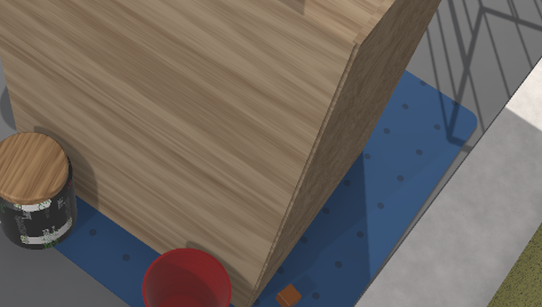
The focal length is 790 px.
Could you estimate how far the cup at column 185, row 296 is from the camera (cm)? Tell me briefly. That's 88.6 cm.
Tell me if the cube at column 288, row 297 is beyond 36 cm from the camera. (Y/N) Y.
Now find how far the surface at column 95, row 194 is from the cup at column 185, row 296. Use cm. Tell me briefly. I'd say 15.5 cm.
